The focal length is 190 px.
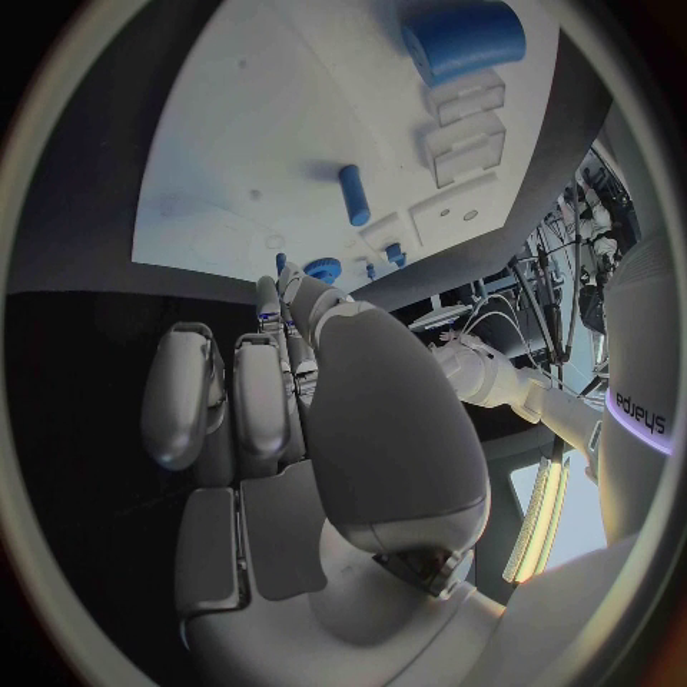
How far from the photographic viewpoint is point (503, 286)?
1.053 m

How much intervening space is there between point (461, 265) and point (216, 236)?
0.529 meters

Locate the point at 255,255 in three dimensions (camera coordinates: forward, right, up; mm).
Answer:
(210, -99, 84)

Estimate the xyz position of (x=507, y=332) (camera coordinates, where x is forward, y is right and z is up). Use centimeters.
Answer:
(117.1, 134.0, 6.1)

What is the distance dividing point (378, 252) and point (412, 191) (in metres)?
0.110

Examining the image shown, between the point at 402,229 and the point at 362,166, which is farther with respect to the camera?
the point at 402,229

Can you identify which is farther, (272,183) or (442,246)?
(442,246)

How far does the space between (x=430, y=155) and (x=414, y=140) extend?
0.016m

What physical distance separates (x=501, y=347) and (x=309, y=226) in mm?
1660

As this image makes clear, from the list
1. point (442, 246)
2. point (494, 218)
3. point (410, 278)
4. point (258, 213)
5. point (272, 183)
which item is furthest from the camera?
point (410, 278)

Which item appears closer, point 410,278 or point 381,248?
point 381,248

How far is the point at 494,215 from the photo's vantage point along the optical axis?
0.222m

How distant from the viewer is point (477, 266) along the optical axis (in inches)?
18.17

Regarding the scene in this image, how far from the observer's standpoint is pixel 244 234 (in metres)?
0.169

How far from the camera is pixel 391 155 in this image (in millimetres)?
129

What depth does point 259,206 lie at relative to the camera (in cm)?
14.3

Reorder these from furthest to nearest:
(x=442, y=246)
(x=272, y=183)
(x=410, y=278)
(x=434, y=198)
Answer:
(x=410, y=278)
(x=442, y=246)
(x=434, y=198)
(x=272, y=183)

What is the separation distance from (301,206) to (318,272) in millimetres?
117

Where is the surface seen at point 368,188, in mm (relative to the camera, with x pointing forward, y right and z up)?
(162, 30, 119)

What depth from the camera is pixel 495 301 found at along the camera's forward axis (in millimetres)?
1297

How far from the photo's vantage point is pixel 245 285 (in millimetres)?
277

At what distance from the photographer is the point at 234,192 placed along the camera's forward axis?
4.70 inches

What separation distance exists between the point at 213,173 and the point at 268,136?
0.044m
